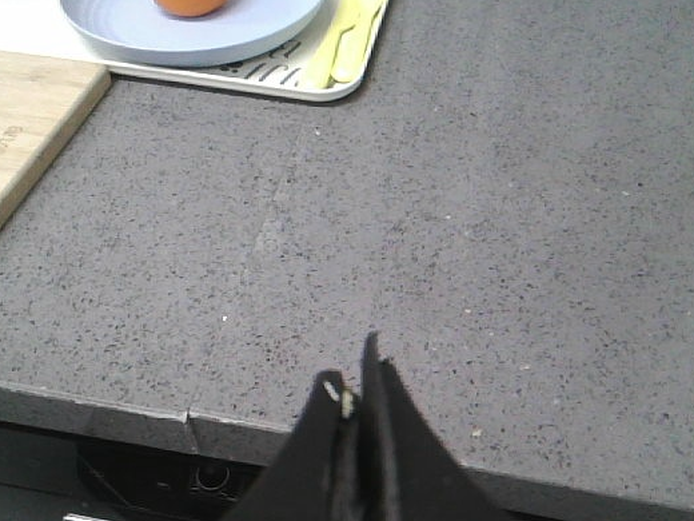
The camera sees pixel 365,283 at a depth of 37.8 cm.
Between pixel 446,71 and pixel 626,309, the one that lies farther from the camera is pixel 446,71.
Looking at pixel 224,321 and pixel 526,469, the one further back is pixel 224,321.
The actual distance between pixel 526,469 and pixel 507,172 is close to 20.6 cm.
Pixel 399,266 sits 38.6 cm from the camera.
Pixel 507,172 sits 44.1 cm from the camera.
